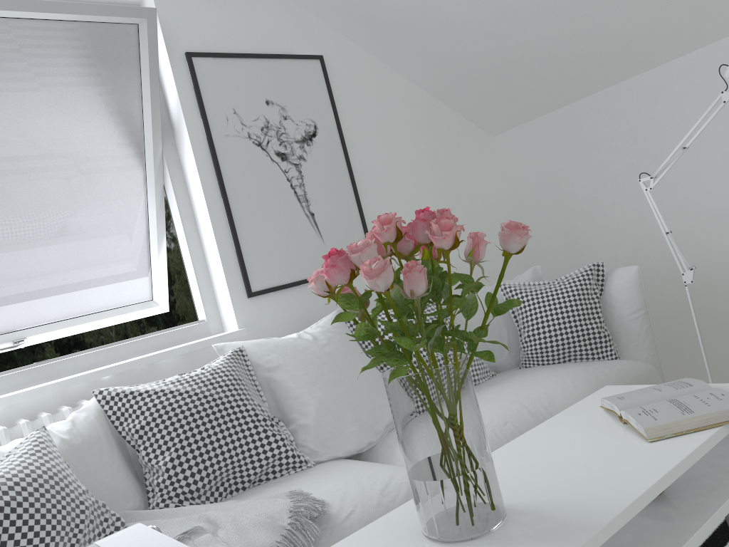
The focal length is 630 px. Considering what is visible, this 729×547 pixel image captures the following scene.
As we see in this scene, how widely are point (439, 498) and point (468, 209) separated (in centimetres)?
265

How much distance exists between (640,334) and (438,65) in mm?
1693

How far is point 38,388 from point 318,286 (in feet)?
4.51

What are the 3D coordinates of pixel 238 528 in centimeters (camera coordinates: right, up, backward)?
(-30, -61, -150)

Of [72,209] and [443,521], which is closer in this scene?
[443,521]

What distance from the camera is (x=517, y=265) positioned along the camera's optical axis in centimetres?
379

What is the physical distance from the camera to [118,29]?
2.45 metres

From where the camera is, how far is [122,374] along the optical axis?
2321 mm

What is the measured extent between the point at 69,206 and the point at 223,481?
4.40 feet

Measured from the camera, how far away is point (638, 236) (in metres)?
3.26

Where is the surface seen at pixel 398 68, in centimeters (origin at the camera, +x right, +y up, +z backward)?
(18, 110, -340)

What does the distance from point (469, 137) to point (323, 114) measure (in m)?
1.04

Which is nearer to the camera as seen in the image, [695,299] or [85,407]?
[85,407]

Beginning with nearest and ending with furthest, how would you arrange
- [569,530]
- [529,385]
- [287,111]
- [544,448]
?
[569,530], [544,448], [529,385], [287,111]

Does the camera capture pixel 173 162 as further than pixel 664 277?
No

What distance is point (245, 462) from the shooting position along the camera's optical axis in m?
1.96

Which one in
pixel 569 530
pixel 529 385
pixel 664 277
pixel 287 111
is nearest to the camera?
pixel 569 530

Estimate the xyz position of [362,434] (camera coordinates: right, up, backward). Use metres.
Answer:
(-0.01, -0.55, -2.16)

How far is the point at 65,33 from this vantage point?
233 cm

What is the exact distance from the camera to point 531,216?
12.2 feet

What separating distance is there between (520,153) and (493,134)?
0.22 m

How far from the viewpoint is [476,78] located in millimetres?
3353

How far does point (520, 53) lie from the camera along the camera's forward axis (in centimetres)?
311
